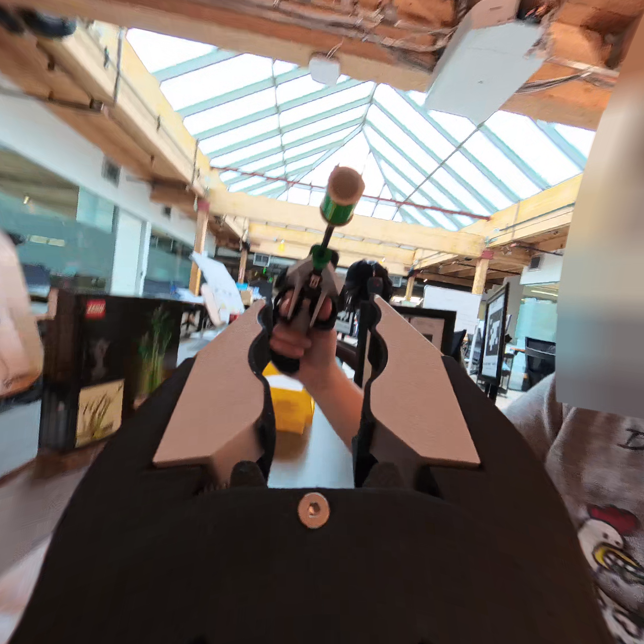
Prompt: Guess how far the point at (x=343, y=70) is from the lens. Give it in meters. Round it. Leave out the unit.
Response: 2.2

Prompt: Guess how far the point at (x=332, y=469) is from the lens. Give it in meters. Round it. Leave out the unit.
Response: 0.5

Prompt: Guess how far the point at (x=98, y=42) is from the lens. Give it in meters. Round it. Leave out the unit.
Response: 2.9

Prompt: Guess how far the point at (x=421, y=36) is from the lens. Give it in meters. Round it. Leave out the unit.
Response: 2.1

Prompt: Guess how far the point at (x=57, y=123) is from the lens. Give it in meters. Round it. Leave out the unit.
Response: 4.0

